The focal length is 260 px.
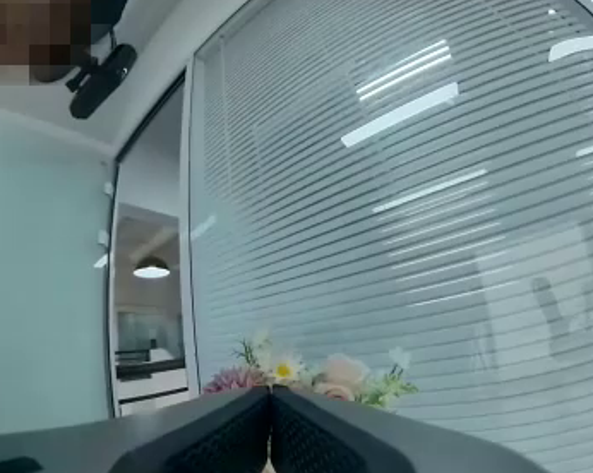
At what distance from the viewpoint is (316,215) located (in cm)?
51.1

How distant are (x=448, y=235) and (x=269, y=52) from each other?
2.451 feet

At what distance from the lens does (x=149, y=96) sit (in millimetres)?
1242

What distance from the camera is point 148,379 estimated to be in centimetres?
147.3

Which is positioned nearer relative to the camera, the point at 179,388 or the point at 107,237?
the point at 107,237

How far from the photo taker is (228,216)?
65.9cm

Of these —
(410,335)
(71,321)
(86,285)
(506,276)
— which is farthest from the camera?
(86,285)

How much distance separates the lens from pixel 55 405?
0.790 metres

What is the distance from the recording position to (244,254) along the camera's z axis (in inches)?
23.65

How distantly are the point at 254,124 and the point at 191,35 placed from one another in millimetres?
948

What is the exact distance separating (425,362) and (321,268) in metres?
0.239

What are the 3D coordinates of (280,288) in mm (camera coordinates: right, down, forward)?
(-33, 108, 524)

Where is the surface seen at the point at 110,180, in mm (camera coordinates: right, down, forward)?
(-1191, -380, 1421)

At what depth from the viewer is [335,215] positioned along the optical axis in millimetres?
488

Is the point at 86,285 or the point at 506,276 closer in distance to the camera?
the point at 506,276

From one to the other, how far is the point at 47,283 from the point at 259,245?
125.8 centimetres

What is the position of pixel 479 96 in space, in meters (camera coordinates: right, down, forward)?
(0.309, -0.237, 0.367)

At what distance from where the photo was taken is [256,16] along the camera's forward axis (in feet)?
2.778

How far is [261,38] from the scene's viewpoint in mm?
777

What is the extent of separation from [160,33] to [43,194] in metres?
1.358

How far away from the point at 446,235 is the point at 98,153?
1917 mm

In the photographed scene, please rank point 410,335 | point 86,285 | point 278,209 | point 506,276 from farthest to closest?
1. point 86,285
2. point 278,209
3. point 410,335
4. point 506,276

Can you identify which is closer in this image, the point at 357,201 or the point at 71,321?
the point at 357,201
